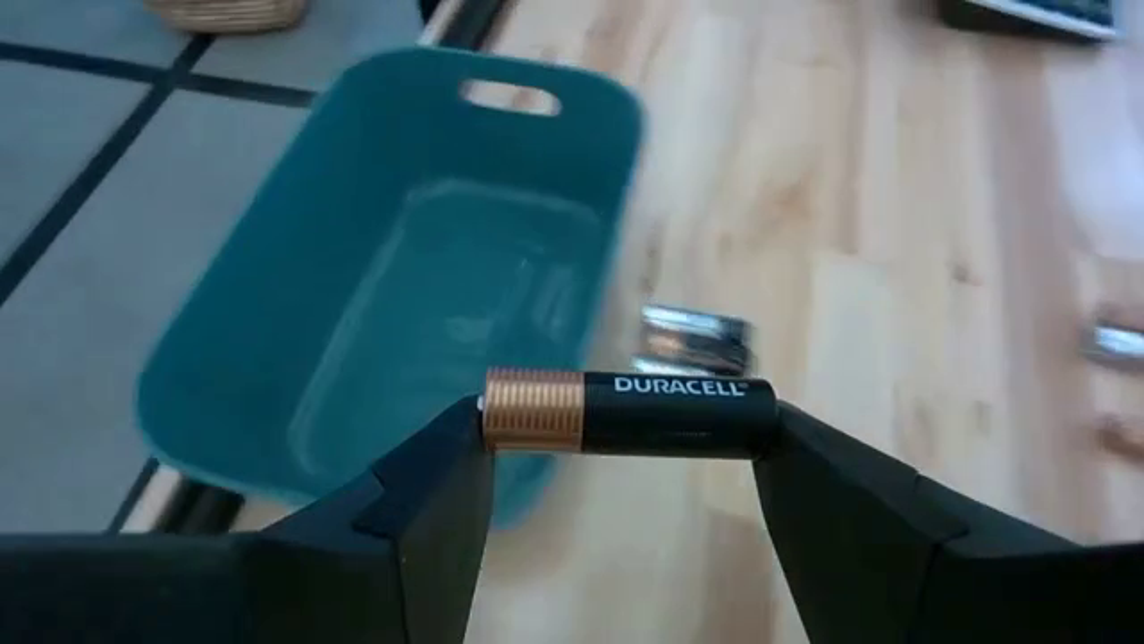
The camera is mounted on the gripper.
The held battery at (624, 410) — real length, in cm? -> approximately 4.8 cm
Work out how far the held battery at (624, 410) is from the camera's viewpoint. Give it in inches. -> approximately 3.6 in
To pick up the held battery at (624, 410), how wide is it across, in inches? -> approximately 0.5 in
